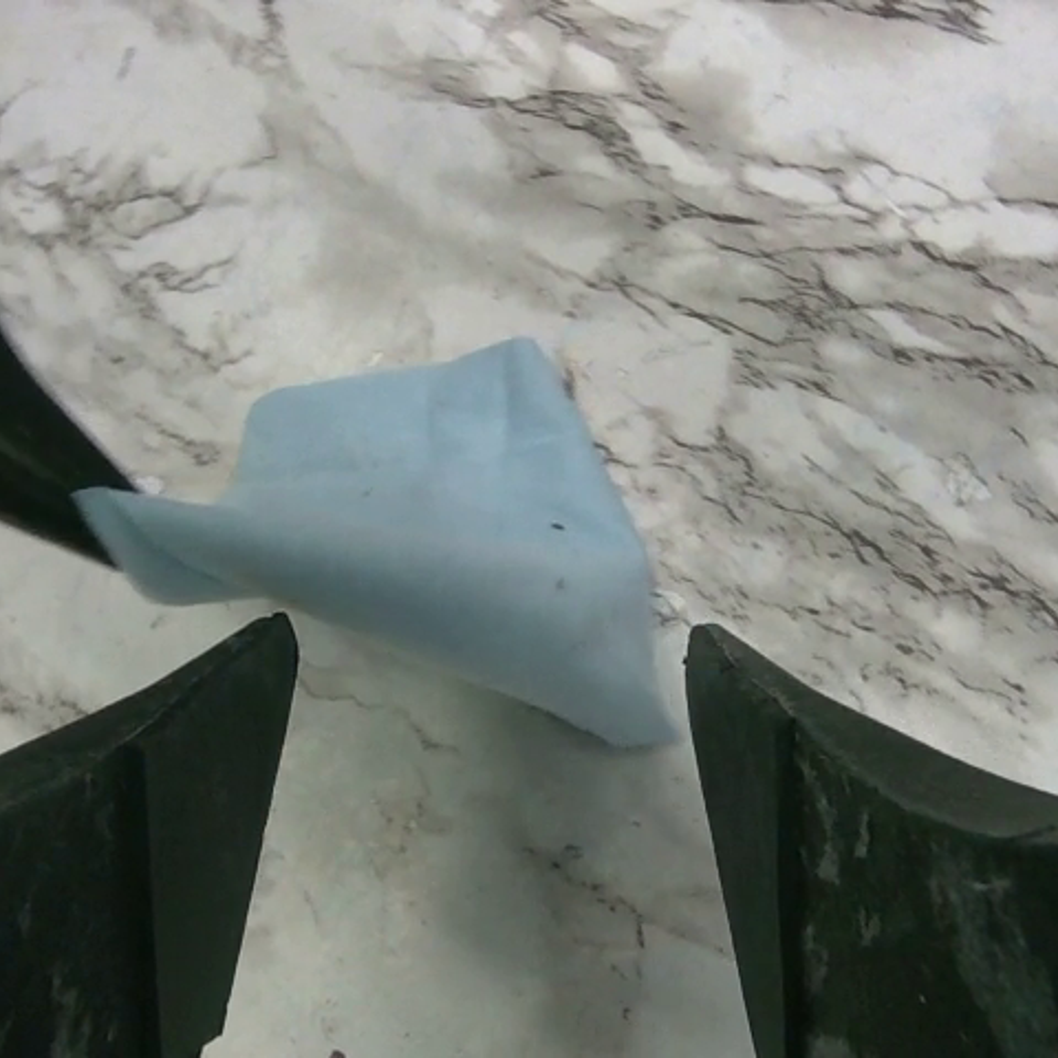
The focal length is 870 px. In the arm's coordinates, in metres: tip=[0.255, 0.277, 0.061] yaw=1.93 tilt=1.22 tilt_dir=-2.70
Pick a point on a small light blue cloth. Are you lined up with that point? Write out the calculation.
Small light blue cloth: at (430, 508)
Going straight down, the gripper lands at: (487, 651)
Gap right in the image ≈ -0.023 m
Gap up in the image ≈ 0.042 m
Image right, in the arm's axes = (cos(yaw), sin(yaw)) = (cos(1.93), sin(1.93)) = (-0.352, 0.936)
Image up, in the arm's axes = (-sin(yaw), cos(yaw)) = (-0.936, -0.352)
Move = gap right × image right + gap up × image up = -0.023 × (-0.352, 0.936) + 0.042 × (-0.936, -0.352) = (-0.031, -0.036) m
Goal = tip + move = (0.255, 0.277) + (-0.031, -0.036) = (0.224, 0.241) m
Distance to move = √((-0.031)² + (-0.036)²) = 0.048 m
Lined up (within 0.02 m)? 0.048 ≥ 0.02, so no
